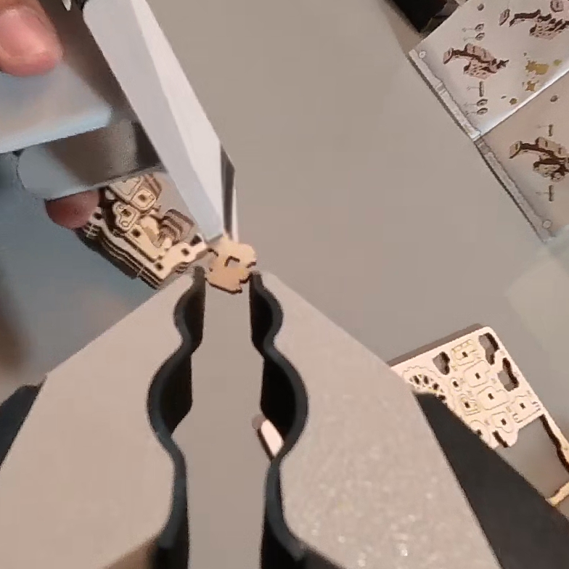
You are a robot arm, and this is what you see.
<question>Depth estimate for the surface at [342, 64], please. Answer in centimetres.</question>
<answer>Roughly 41.6 centimetres from the viewpoint.</answer>
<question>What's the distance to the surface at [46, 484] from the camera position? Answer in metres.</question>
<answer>Roughly 0.073 metres.</answer>
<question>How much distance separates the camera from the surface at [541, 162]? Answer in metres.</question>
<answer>It's 0.418 metres away.</answer>
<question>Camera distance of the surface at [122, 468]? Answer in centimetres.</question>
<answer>It's roughly 7.6 centimetres from the lens.</answer>
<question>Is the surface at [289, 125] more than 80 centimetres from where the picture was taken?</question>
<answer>nope</answer>
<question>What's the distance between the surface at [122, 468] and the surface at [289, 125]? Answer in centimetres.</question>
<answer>The distance is about 29.7 centimetres.</answer>
